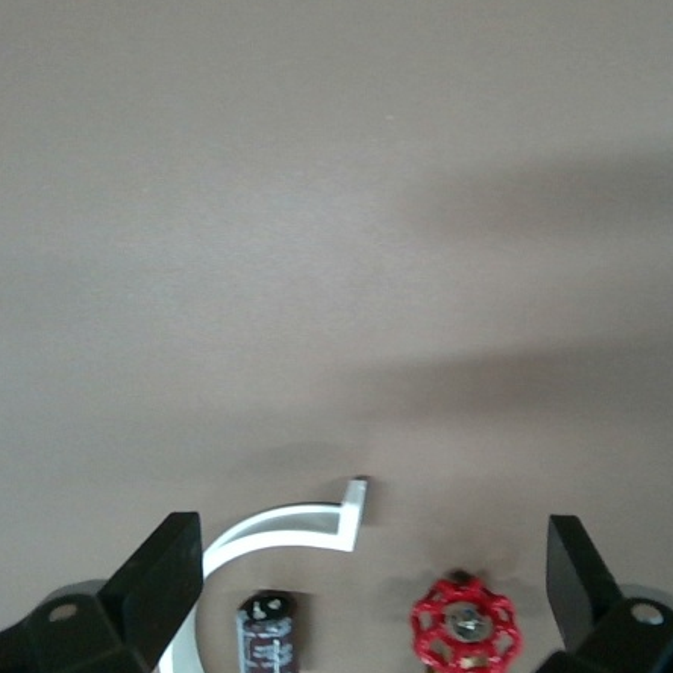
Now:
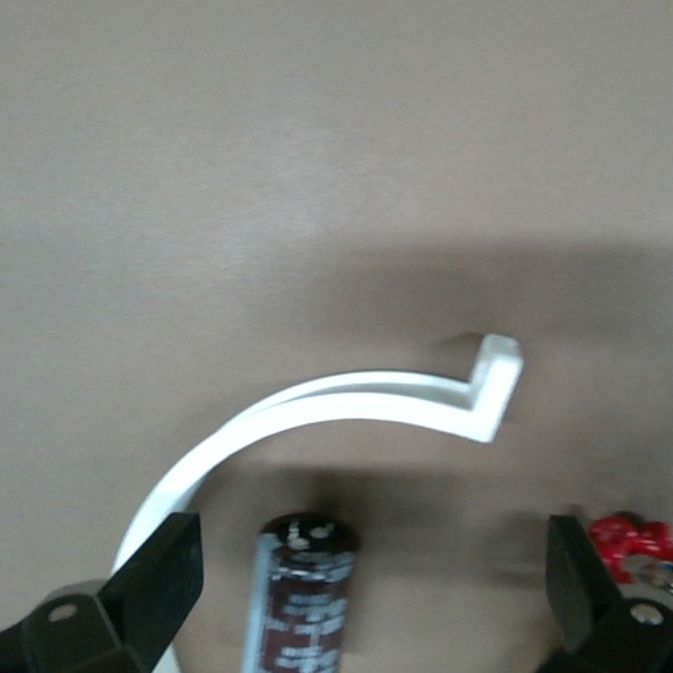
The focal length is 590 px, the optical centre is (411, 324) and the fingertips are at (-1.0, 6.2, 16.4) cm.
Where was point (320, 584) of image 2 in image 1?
[272, 639]
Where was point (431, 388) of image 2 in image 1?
[322, 515]
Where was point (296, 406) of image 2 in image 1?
[238, 544]
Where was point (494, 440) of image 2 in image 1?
[355, 549]
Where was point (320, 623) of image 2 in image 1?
[276, 660]
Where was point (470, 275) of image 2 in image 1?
[336, 442]
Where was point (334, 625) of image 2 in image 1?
[286, 660]
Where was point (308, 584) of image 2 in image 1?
[265, 639]
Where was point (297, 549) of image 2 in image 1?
[258, 619]
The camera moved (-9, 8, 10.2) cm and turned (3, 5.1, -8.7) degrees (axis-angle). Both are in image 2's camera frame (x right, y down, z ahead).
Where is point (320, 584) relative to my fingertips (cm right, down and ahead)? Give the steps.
In image 1: (272, 639)
Lens distortion: small
With the camera's turn undone = (272, 639) rotated by (-3, -5.1, 8.7) degrees = (158, 659)
Parallax in x = 158 - 320 = -162 px
Pixels from centre = 158 - 411 = -253 px
Depth = (focal length * move right - pixels from centre * move ahead) / parallax = (590 * (-9) - (-253) * 10.2) / (-162) = (-5310 - (-2580.6)) / (-162) = -2729.4 / (-162) = 16.8 cm
Right of the camera = (x - centre x) * depth / focal length = (320 - 411) * 16.8 / 590 = -2.6 cm
Down from the camera = (y - centre y) * depth / focal length = (584 - 324) * 16.8 / 590 = 7.4 cm
Offset = (right, down, depth) - fingertips = (-2.6, 7.4, 16.8) - (-1.0, 6.2, 16.4) = (-1.6, 1.2, 0.4) cm
Between the fingers? maybe
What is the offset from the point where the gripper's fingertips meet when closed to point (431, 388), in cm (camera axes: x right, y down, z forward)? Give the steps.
In image 1: (322, 515)
Lens distortion: small
With the camera's turn undone = (322, 515) rotated by (-3, -5.1, 8.7) degrees = (234, 533)
Parallax in x = 234 - 431 = -197 px
Pixels from centre = 234 - 411 = -177 px
Depth = (focal length * move right - pixels from centre * move ahead) / parallax = (590 * (-9) - (-177) * 10.2) / (-197) = (-5310 - (-1805.4)) / (-197) = -3504.6 / (-197) = 17.8 cm
Right of the camera = (x - centre x) * depth / focal length = (431 - 411) * 17.8 / 590 = 0.6 cm
Down from the camera = (y - centre y) * depth / focal length = (388 - 324) * 17.8 / 590 = 1.9 cm
Offset = (right, down, depth) - fingertips = (0.6, 1.9, 17.8) - (-1.0, 6.2, 16.4) = (1.6, -4.3, 1.4) cm
Between the fingers? no
